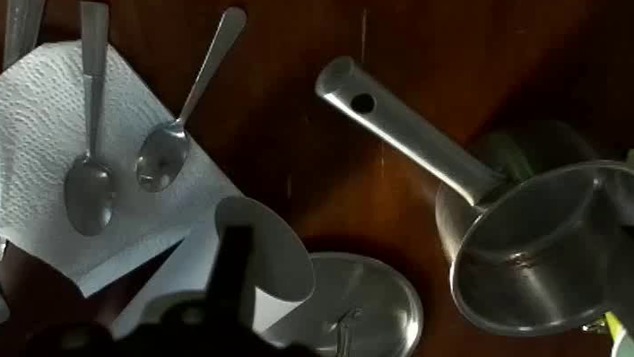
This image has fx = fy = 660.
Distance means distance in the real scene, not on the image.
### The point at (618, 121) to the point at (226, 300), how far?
44.0 cm

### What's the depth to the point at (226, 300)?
12.5 cm

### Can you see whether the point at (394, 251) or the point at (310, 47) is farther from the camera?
the point at (394, 251)

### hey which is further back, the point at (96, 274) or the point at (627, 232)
the point at (96, 274)

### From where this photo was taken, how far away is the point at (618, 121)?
48.8 cm

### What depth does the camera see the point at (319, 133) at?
45.1 cm

